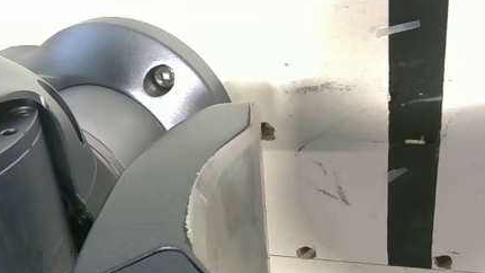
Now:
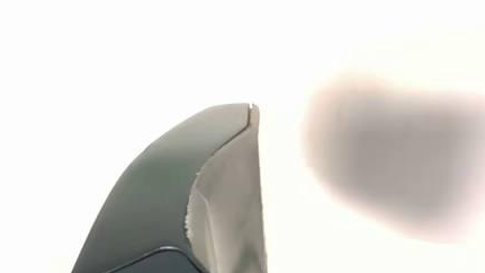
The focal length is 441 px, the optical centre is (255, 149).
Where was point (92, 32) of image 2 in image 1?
out of view
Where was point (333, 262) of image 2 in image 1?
out of view
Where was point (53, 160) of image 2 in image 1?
out of view
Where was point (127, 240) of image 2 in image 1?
on the gripper
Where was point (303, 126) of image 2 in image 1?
out of view
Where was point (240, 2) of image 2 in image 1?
out of view
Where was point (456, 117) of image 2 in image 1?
out of view
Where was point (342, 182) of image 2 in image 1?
out of view
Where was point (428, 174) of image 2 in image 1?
out of view
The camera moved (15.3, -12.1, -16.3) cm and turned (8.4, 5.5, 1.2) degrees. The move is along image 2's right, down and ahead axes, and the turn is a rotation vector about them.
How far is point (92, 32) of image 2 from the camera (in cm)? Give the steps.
In image 1: out of view, so can't triangulate
Estimated depth ~ 26.4 cm
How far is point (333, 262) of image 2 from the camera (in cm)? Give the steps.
In image 1: out of view, so can't triangulate
Estimated depth ~ 29.5 cm
